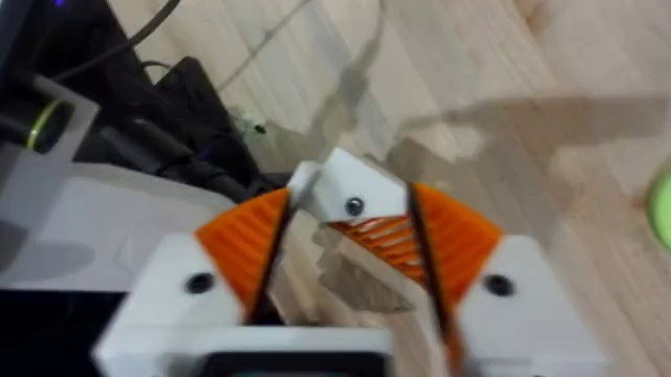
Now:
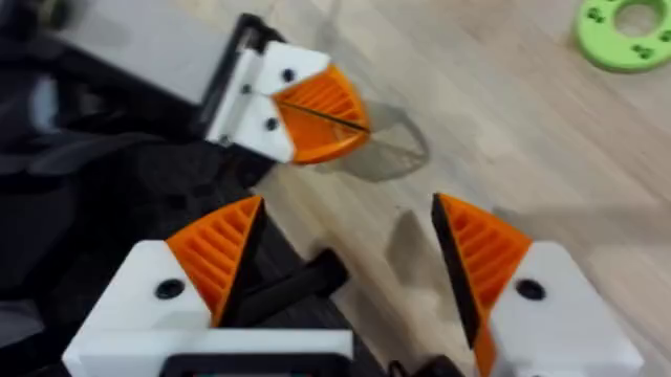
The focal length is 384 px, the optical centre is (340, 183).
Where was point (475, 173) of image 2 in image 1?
hidden
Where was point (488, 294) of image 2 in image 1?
on the gripper
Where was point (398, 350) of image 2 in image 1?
out of view
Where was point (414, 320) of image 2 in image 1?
out of view
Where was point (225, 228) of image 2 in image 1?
on the gripper
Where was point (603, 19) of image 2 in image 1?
out of view
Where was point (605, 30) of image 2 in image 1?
out of view
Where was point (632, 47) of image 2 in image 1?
out of view
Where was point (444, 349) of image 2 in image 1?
out of view
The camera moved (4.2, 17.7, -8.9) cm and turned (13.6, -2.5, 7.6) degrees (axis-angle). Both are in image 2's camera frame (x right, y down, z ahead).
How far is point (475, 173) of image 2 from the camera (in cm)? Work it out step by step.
Same point in image 1: hidden, so can't triangulate
Depth: about 39.7 cm
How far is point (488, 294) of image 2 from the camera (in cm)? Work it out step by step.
Same point in image 1: it moves with the camera, so can't triangulate
Depth: about 16.9 cm
